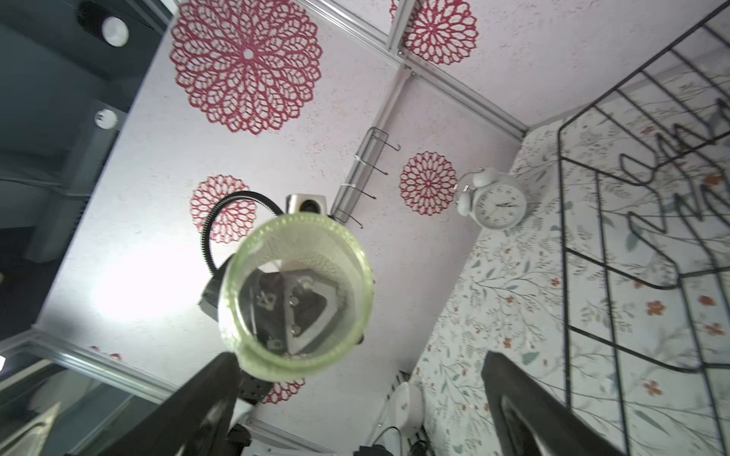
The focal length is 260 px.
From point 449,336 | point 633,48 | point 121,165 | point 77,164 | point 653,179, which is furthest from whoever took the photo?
point 77,164

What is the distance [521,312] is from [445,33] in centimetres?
56.8

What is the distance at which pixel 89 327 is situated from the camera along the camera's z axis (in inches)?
25.94

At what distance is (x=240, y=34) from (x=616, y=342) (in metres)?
0.930

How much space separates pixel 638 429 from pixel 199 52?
3.297 ft

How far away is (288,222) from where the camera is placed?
103 mm

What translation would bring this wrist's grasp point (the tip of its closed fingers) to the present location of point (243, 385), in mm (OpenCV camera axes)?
(-139, 130, 205)

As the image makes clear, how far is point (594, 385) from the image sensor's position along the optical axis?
30.6cm

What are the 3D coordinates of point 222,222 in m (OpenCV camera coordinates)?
(-0.370, 0.001, 0.677)

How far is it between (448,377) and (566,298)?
14.48 inches

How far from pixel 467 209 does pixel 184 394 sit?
0.552 meters

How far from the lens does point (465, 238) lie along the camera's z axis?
74.9 cm

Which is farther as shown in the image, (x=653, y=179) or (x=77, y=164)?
(x=77, y=164)

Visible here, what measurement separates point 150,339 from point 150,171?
41.3 centimetres

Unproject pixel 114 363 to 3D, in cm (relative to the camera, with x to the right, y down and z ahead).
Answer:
(-64.8, 34.6, 66.6)

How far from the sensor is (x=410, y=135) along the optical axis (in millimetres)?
717

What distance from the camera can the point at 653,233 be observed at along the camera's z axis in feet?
1.041

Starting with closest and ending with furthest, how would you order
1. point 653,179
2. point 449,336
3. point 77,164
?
point 653,179
point 449,336
point 77,164

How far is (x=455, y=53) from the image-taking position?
1.992 feet

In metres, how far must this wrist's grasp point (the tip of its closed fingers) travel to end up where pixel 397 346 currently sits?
0.719

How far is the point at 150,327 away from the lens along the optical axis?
2.203 feet

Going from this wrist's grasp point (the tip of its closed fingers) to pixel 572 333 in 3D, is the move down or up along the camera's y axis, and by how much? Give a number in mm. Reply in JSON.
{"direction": "down", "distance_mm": 95}

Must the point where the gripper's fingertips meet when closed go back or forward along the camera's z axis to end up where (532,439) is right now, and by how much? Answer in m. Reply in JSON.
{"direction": "back", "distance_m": 0.017}

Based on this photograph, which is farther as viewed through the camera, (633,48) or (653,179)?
(633,48)

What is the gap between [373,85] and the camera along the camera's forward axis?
699 millimetres

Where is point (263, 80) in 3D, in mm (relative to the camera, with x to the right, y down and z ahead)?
(-262, -350, 672)
